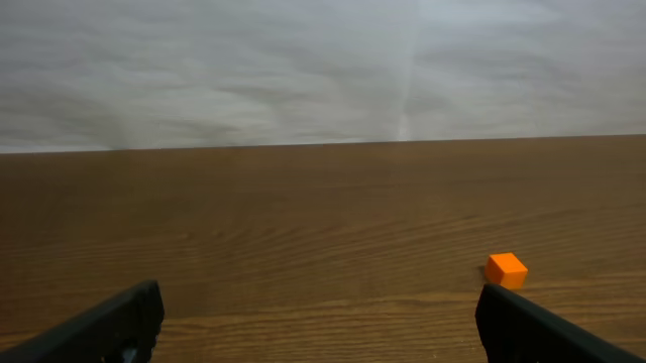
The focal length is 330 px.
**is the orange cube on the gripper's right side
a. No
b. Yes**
b

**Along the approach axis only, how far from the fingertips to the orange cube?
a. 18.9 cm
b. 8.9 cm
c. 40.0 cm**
a

